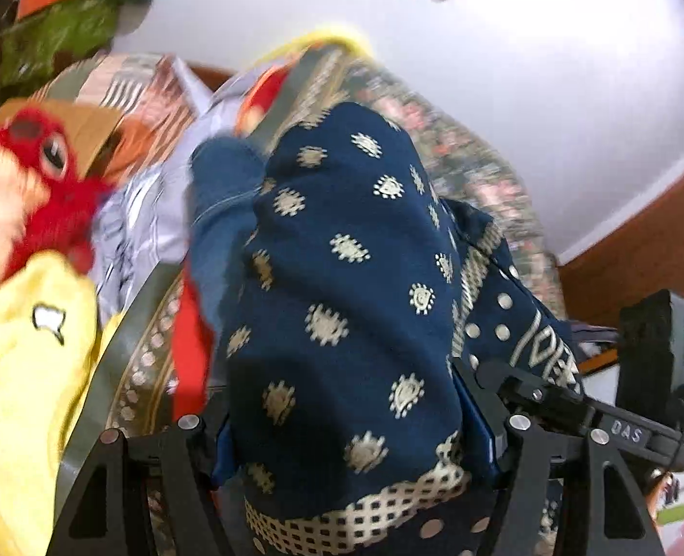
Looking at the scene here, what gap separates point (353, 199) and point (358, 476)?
83 millimetres

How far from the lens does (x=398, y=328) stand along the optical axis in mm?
80

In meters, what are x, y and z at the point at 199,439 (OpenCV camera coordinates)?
(-0.042, 0.047, 0.070)

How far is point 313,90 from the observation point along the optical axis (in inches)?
11.99

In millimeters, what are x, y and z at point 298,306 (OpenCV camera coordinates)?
(-12, 8, 83)

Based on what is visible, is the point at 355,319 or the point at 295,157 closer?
the point at 355,319

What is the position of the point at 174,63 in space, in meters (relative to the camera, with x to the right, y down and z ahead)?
(-0.361, -0.459, 0.432)

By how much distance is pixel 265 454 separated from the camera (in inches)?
2.93

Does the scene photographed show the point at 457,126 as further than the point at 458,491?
Yes

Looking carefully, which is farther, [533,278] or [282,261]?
[533,278]

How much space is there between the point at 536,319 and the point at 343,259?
0.437ft

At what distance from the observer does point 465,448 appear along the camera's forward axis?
7.4 centimetres

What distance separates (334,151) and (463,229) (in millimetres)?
107

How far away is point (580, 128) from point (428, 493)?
1.71 metres

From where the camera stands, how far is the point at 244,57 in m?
0.89

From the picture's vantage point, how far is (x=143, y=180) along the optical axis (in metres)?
0.29

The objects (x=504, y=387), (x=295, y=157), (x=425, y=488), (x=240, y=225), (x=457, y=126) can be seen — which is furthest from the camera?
(x=457, y=126)

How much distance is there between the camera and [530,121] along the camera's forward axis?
1.05 meters

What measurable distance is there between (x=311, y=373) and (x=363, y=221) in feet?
0.16

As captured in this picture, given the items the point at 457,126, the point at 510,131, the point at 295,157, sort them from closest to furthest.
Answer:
1. the point at 295,157
2. the point at 457,126
3. the point at 510,131

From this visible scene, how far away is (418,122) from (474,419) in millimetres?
480

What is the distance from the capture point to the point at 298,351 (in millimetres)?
78

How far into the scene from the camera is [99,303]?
209 millimetres
